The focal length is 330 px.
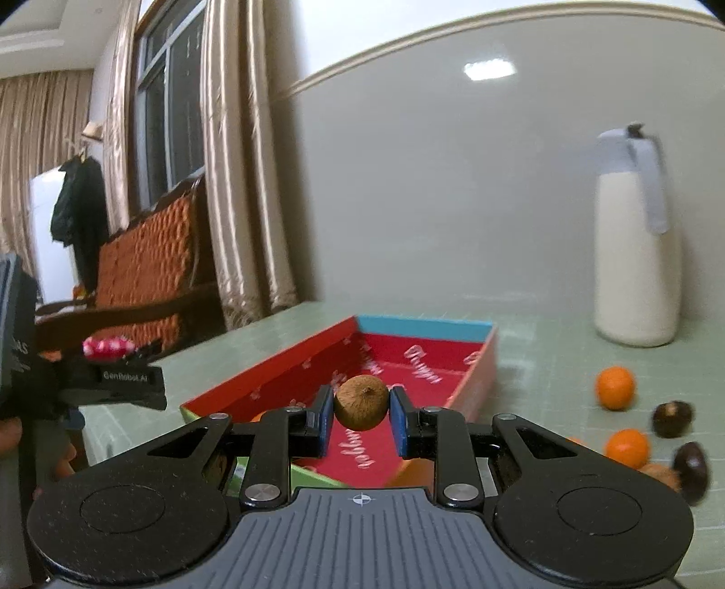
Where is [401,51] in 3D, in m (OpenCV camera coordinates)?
(0.080, -0.513, 0.520)

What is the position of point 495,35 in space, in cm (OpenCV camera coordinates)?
(23.7, -48.5, 40.9)

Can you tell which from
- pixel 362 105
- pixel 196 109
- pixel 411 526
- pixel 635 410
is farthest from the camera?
pixel 196 109

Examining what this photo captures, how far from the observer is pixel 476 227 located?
544mm

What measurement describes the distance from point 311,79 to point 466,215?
0.494 metres

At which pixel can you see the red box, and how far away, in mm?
[385,357], 382 mm

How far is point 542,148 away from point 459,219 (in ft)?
0.641

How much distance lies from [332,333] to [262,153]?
532 mm

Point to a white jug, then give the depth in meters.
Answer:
(637, 253), 0.281 meters

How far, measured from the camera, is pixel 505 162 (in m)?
0.482

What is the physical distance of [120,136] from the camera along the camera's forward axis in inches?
55.86

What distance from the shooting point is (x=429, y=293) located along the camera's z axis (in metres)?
0.631

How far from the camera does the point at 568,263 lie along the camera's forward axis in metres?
0.464

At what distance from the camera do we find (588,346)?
0.344 meters

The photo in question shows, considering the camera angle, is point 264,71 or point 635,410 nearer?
point 635,410

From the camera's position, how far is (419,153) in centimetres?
56.9

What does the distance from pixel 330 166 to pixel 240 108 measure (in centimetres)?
27.6

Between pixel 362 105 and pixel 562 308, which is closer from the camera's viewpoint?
pixel 562 308

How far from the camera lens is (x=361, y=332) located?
1.283ft
